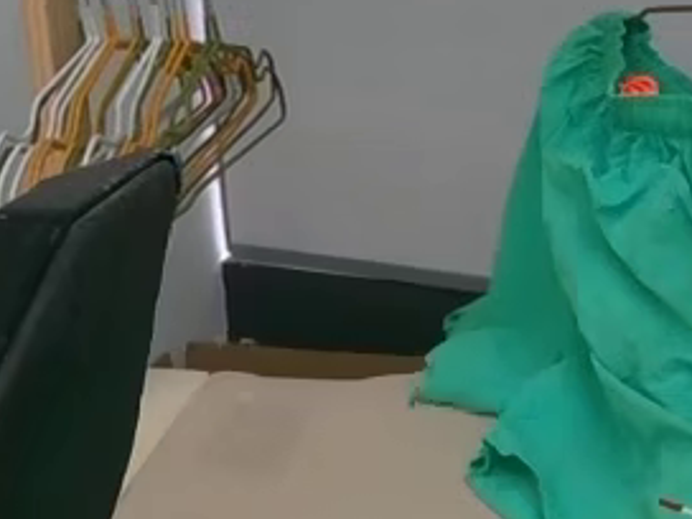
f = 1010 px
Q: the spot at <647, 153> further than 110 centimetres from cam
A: No
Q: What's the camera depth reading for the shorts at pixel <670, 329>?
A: 55.1 centimetres
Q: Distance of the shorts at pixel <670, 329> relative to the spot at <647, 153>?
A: 10.9 centimetres
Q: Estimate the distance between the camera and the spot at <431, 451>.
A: 63.1 centimetres
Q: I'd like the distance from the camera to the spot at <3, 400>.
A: 6.9 centimetres
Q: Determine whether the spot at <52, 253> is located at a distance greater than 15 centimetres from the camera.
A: No
